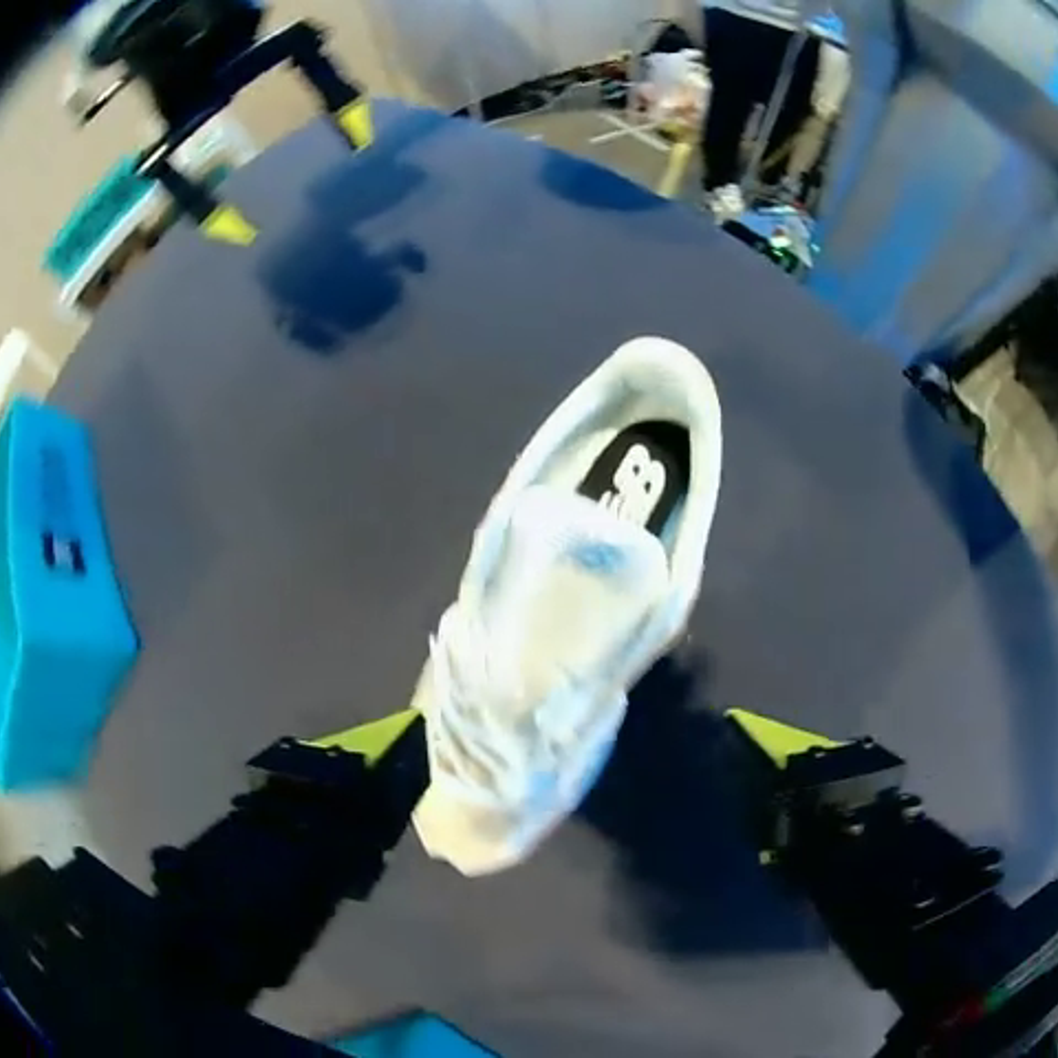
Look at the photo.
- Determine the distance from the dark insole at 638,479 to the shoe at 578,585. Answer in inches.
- Around 3.5 in, point to point.
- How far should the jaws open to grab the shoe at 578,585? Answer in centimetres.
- Around 8.2 cm across.
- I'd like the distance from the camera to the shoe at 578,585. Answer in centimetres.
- Its depth is about 17.8 cm.
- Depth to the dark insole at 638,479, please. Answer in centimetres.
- It's about 24.3 cm away.
